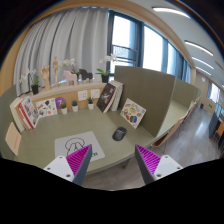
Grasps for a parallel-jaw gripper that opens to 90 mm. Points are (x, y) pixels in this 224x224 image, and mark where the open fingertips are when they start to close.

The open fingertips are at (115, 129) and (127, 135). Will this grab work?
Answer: Yes

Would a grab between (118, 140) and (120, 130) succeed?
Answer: No

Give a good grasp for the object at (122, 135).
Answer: [[112, 133], [126, 136]]

